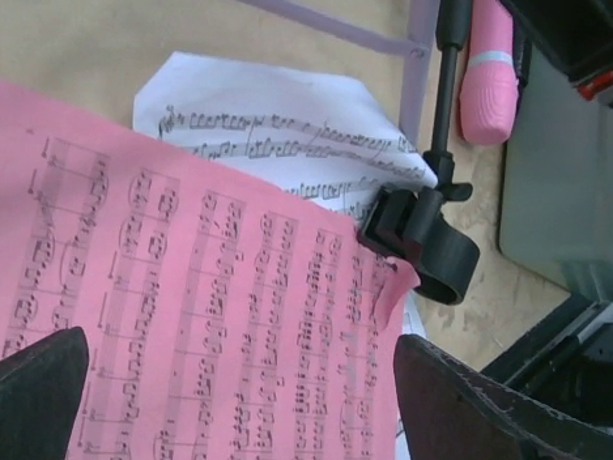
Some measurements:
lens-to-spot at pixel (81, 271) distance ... 27.0cm
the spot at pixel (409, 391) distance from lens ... 13.2cm
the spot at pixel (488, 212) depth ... 50.8cm
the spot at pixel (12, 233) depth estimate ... 24.9cm
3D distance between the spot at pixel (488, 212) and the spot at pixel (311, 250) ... 21.3cm
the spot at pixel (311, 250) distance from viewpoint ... 36.5cm
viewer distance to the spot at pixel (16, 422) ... 10.0cm
